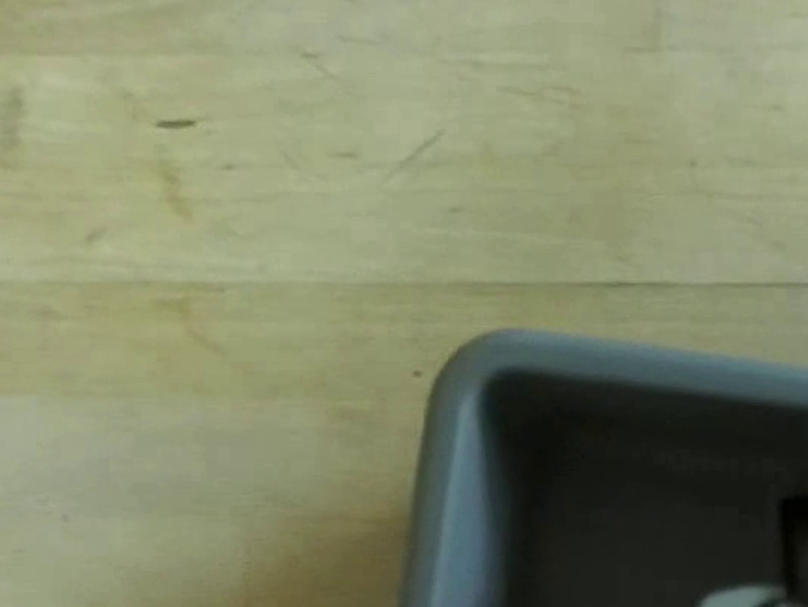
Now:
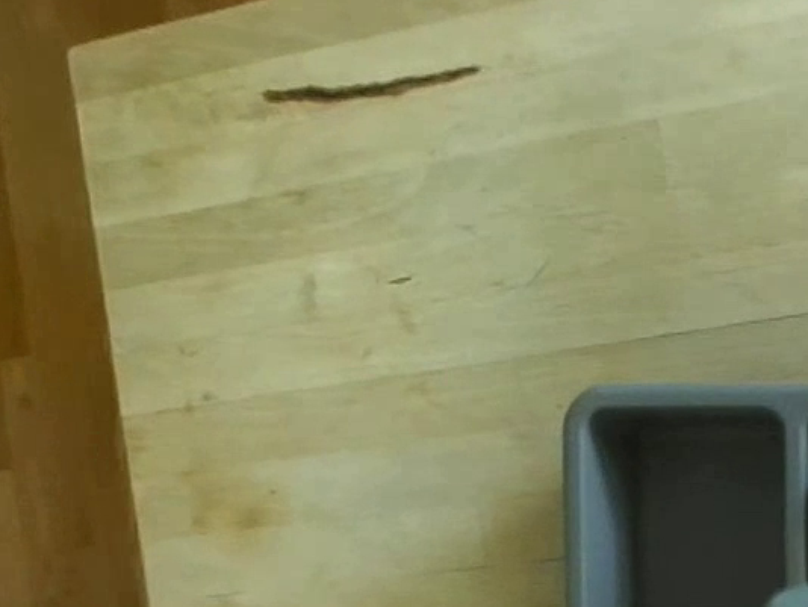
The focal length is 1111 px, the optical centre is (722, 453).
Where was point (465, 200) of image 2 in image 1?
[314, 11]
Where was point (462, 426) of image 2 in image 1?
[242, 383]
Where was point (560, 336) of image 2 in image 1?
[441, 259]
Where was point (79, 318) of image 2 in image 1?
out of view
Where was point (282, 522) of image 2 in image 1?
out of view
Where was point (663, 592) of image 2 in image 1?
out of view
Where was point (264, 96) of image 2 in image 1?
out of view
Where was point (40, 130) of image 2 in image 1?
out of view
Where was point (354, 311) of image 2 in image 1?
[86, 162]
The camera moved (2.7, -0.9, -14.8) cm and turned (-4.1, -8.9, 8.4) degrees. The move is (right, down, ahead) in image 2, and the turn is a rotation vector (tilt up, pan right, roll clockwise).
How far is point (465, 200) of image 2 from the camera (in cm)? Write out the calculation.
In image 1: (314, 11)
Lens distortion: small
With the camera's turn undone = (314, 11) rotated by (4.1, 8.9, -8.4) degrees = (428, -8)
Shift in y = -8 − 200 = -208 px
Pixels from centre = -8 − 453 = -461 px
Depth = (focal length × move down − pixels from centre × move ahead) / shift = (1111 × (-0.9) − (-461) × (-14.8)) / (-208) = (-999.9 − 6822.8) / (-208) = -7822.7 / (-208) = 37.6 cm
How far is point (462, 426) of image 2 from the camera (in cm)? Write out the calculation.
In image 1: (242, 383)
Lens distortion: small
With the camera's turn undone = (242, 383) rotated by (4.1, 8.9, -8.4) degrees = (423, 364)
Shift in y = 364 − 426 = -62 px
Pixels from centre = 364 − 453 = -89 px
Depth = (focal length × move down − pixels from centre × move ahead) / shift = (1111 × (-0.9) − (-89) × (-14.8)) / (-62) = (-999.9 − 1317.2) / (-62) = -2317.1 / (-62) = 37.4 cm
